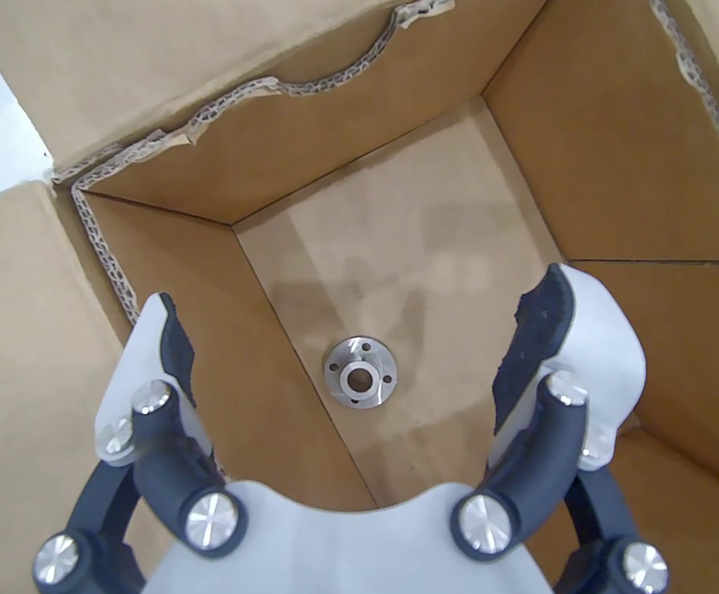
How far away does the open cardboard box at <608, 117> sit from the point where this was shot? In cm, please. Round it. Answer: About 16 cm from the camera.
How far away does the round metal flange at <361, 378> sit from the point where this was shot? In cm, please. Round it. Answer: About 28 cm from the camera.
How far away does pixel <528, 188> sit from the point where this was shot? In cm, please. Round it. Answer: About 27 cm from the camera.
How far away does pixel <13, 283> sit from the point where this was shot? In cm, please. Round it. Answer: About 12 cm from the camera.
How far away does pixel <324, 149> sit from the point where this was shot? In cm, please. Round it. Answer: About 21 cm from the camera.
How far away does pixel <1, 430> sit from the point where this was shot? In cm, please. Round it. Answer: About 12 cm from the camera.
